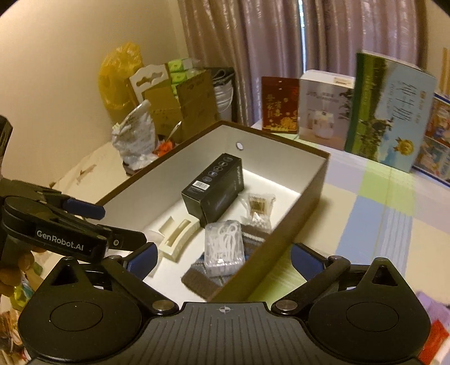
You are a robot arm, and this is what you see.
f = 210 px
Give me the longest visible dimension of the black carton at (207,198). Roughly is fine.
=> Roughly 13 cm.
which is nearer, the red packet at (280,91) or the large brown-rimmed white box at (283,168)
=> The large brown-rimmed white box.
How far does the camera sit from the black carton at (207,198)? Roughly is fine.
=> Roughly 34 cm.
